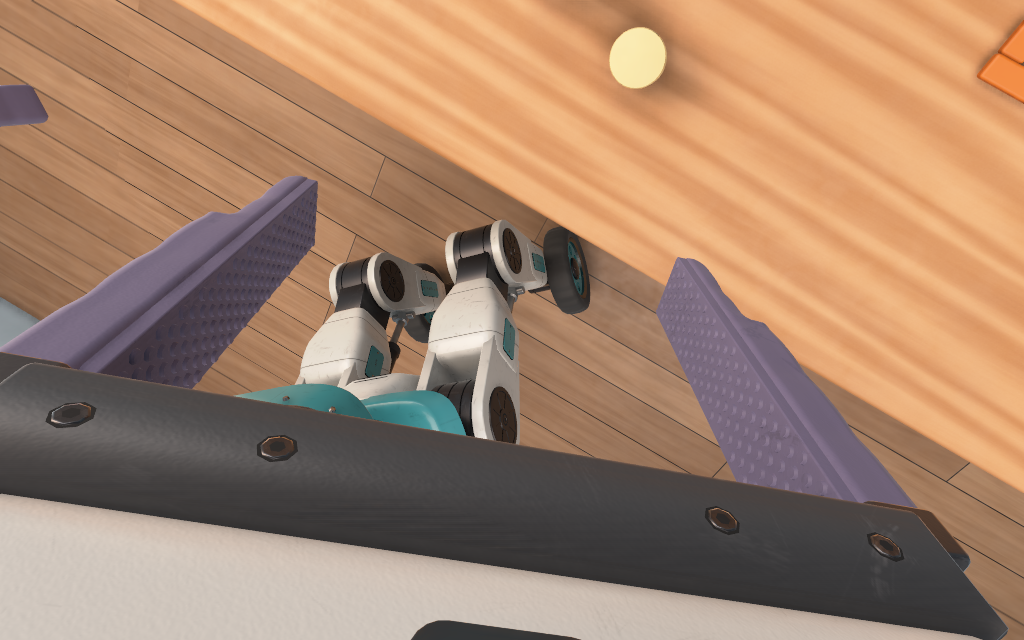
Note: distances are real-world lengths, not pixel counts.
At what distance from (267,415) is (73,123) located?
2.118m

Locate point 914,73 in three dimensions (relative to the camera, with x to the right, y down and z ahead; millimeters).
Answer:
(365, -224, 516)

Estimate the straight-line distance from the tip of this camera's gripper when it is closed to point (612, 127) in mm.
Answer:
444

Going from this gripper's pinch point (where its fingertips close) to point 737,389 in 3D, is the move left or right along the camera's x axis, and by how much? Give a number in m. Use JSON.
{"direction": "right", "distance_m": 0.064}

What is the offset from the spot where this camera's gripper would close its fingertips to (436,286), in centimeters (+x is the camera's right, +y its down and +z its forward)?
(-16.6, -5.1, 108.8)

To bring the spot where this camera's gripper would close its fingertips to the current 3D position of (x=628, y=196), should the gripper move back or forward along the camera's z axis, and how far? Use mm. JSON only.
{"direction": "forward", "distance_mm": 415}

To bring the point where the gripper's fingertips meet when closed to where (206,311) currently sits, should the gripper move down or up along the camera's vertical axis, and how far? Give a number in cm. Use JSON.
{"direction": "down", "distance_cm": 2.3}

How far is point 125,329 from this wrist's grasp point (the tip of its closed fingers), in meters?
0.126

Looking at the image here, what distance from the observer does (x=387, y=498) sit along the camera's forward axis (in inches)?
2.65

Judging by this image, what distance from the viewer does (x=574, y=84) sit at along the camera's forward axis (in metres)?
0.591

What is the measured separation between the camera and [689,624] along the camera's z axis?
60mm

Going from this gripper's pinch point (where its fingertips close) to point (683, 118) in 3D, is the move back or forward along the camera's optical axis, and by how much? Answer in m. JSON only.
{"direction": "forward", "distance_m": 0.371}

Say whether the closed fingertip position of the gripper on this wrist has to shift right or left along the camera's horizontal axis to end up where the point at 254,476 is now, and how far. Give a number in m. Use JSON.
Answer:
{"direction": "left", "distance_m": 0.024}

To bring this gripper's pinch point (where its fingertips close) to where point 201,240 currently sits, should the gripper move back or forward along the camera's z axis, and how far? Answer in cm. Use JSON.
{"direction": "back", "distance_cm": 7.1}

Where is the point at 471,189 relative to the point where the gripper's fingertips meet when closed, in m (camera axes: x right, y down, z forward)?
(-0.097, -0.306, 1.240)

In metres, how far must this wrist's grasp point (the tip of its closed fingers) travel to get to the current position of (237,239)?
0.090

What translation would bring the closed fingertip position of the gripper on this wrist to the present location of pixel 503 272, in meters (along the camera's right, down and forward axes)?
(-0.009, -0.058, 0.795)

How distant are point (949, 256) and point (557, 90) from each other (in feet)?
1.403

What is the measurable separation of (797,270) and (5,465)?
25.90 inches

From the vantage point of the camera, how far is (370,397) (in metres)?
0.783
